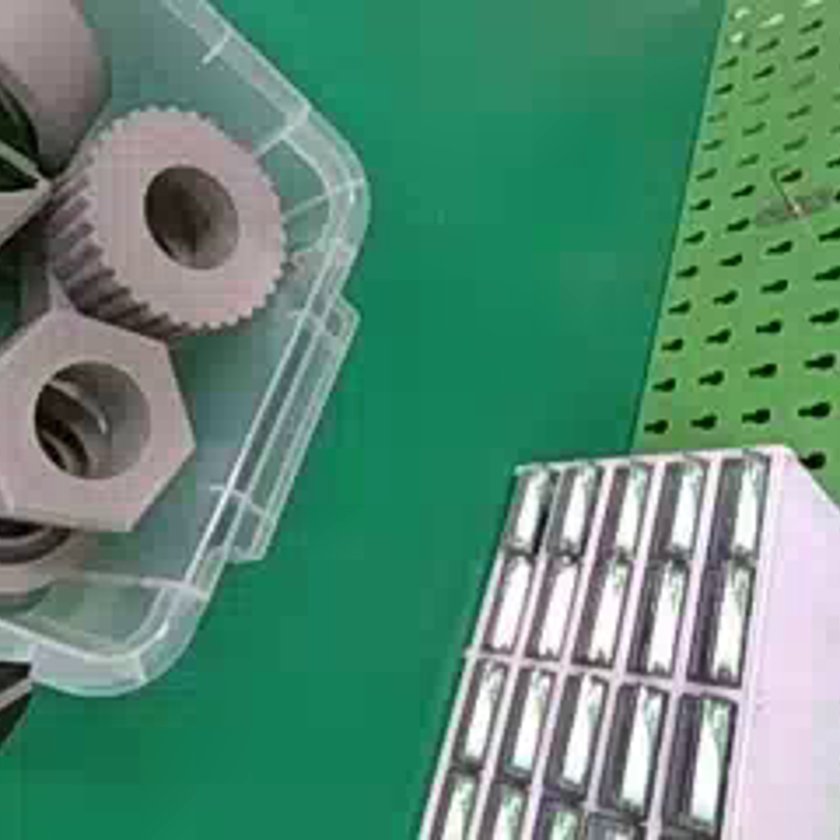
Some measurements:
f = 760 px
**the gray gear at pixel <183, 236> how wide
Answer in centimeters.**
The gray gear at pixel <183, 236>: about 10.8 centimeters.

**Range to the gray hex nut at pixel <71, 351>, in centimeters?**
Depth: 31.2 centimeters.

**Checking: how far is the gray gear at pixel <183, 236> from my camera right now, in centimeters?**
Estimated at 39.8 centimeters.

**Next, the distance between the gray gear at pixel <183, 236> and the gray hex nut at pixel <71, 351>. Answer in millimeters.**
Best guess: 113 millimeters.

